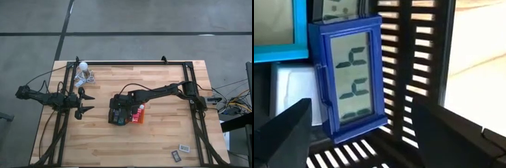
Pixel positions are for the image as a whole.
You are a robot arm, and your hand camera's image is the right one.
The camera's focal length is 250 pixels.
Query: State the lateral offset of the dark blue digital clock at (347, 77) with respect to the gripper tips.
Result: Left: 0.009 m.
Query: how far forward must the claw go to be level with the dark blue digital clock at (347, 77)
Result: 0.025 m.
